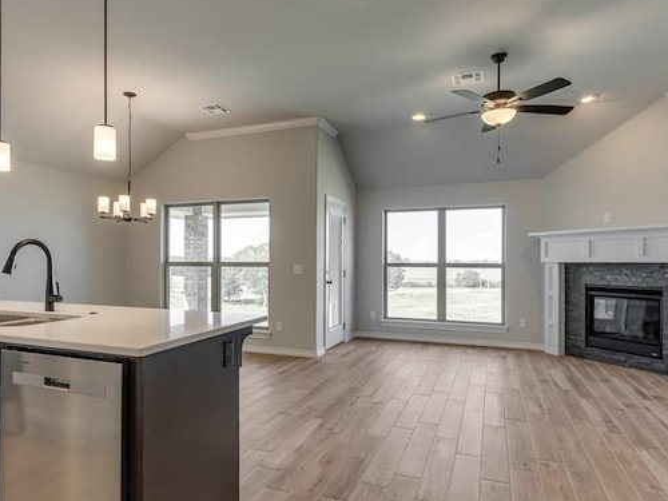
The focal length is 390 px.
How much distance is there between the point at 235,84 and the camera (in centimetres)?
442

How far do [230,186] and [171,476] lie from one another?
492cm

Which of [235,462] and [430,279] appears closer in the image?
[235,462]

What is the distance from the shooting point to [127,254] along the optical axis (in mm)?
6788

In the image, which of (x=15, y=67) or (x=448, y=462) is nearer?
(x=448, y=462)

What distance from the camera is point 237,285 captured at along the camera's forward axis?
6126 millimetres

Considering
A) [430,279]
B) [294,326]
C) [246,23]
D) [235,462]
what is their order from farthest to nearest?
[430,279]
[294,326]
[246,23]
[235,462]

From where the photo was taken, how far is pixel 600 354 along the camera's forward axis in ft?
16.6

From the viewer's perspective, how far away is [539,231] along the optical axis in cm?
596

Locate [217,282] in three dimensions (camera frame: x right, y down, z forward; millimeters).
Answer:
(-1850, 523, 6236)

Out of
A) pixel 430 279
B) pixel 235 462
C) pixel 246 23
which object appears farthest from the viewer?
pixel 430 279

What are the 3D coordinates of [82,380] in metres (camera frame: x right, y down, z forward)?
(-0.91, 0.47, 1.42)

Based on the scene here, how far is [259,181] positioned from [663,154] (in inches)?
199

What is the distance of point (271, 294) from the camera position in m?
5.59

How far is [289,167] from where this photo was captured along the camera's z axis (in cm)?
558

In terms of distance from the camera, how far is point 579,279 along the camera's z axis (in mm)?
5369

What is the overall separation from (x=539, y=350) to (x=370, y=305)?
270cm

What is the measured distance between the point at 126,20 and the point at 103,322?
8.57 ft

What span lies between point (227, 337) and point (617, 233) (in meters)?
4.99

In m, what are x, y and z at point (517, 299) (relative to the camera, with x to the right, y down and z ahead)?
(2.84, 0.78, 6.03)

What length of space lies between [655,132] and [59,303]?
6298 mm

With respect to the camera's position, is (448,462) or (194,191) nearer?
(448,462)

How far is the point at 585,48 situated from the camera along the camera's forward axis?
11.8 ft
